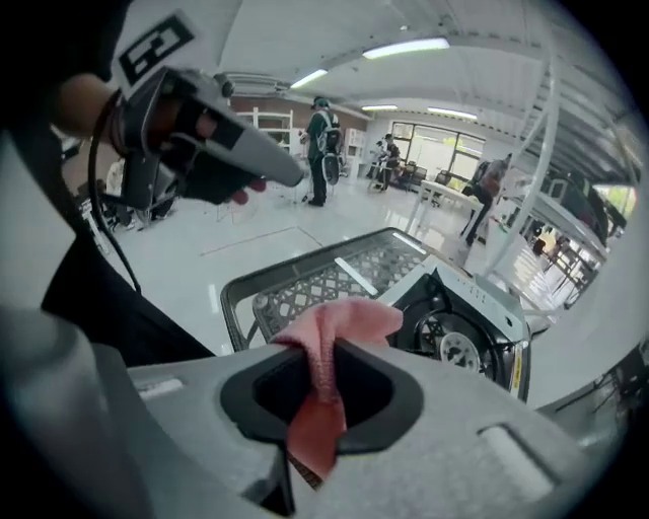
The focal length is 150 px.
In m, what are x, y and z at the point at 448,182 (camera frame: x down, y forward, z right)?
(-2.213, 3.367, 3.456)

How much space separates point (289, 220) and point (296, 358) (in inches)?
81.98

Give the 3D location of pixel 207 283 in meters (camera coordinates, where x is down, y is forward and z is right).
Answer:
(0.185, 1.078, -0.988)

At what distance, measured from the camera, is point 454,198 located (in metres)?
1.411

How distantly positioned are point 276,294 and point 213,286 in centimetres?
112.4

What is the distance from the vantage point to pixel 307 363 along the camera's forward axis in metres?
0.089

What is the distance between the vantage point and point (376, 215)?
2.442 m

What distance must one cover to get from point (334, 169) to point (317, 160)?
0.276 metres

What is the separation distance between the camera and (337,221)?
83.20 inches

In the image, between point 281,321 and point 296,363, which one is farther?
point 281,321

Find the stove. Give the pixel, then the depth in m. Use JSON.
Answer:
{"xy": [461, 329], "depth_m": 0.161}

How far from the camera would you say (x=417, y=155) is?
3.948 meters

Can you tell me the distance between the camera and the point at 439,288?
0.208 meters

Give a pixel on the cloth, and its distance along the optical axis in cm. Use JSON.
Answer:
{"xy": [340, 325], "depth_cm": 11.3}

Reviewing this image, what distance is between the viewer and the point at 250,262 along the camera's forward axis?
132.4 centimetres

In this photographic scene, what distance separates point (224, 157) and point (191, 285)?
146.0cm

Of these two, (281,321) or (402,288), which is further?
(281,321)

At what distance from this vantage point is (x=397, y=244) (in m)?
0.502

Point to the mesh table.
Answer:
(304, 279)

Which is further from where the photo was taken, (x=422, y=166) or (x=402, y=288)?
(x=422, y=166)
